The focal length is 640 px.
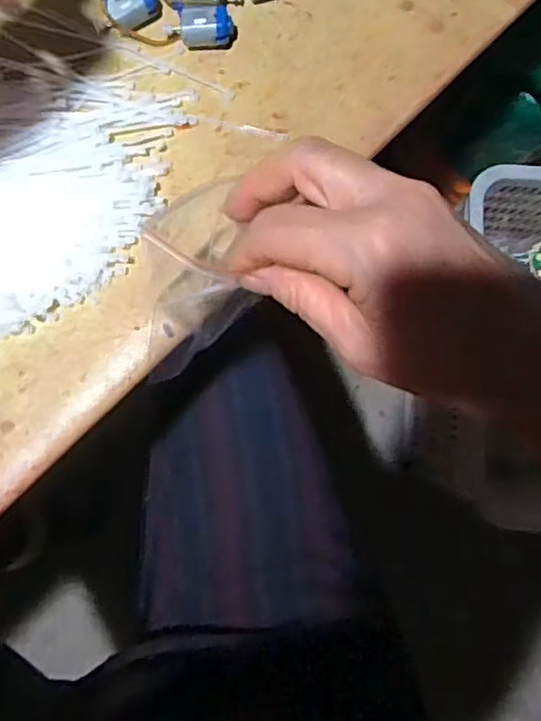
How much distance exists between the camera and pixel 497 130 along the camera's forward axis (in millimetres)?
723

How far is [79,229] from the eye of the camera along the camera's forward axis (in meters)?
0.32

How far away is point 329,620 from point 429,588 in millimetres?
532

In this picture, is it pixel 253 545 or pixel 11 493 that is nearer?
pixel 11 493

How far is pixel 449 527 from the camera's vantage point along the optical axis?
38.39 inches

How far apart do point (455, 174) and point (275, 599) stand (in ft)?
1.81

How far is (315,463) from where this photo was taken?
1.757ft

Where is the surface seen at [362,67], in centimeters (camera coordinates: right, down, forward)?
(5.1, -16.5, 33.6)

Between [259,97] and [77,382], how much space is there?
179 mm

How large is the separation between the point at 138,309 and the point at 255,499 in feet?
0.76

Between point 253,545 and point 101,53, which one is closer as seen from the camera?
point 101,53

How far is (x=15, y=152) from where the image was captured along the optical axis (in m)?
0.32

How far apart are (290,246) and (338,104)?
0.15m

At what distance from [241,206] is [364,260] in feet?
0.23

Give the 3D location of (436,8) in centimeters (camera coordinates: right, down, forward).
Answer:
(9.3, -19.9, 33.5)

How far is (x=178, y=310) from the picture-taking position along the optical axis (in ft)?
1.07

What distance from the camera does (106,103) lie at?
32.8 cm

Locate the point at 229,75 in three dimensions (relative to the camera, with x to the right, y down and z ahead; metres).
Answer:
(-0.023, -0.159, 0.334)

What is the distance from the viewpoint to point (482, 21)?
33.3 centimetres

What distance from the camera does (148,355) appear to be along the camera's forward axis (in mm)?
329

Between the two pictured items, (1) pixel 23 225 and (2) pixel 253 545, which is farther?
(2) pixel 253 545
